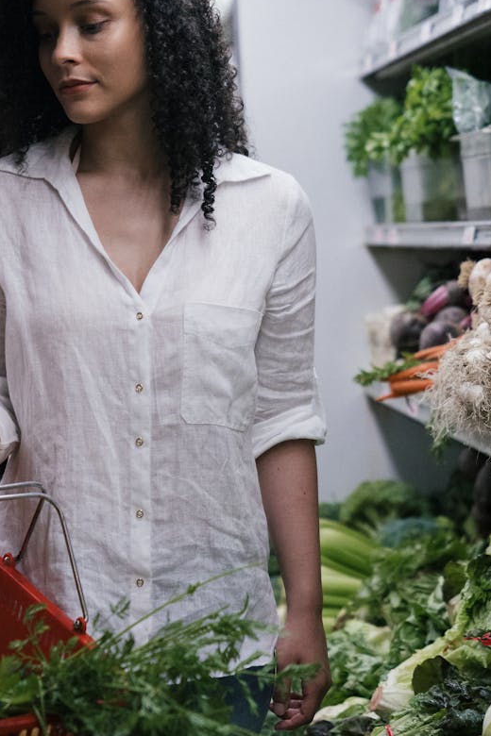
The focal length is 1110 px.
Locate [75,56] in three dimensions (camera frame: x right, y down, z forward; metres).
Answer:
(-0.29, -0.54, 1.89)

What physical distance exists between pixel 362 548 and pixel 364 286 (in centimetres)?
103

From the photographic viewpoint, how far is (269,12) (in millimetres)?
4299

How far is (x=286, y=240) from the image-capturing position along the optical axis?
210 cm

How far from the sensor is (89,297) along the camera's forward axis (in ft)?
6.28

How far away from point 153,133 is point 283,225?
304 mm

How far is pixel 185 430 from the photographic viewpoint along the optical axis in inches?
76.4

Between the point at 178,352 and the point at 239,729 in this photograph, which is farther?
the point at 178,352

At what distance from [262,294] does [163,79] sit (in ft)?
1.42

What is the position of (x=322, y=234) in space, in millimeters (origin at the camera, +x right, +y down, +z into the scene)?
(303, -526, 4379)

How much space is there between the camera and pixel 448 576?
3.15 m

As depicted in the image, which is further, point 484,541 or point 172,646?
point 484,541

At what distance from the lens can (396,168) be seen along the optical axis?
4009mm

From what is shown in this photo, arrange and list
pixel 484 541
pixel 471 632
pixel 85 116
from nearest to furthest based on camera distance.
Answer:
pixel 85 116, pixel 471 632, pixel 484 541

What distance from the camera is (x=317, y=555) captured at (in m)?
2.19

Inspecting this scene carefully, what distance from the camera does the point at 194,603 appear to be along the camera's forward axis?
1.95 m

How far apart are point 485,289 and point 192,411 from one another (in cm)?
125

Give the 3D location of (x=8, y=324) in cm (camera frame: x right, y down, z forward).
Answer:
(-42, -8, 194)

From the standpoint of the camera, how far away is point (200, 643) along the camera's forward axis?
1.37 m

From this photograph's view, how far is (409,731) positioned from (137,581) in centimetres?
87

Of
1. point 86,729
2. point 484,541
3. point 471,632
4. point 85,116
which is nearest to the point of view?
point 86,729

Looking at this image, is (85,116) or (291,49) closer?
(85,116)

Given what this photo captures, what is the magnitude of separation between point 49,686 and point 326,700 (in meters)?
2.03
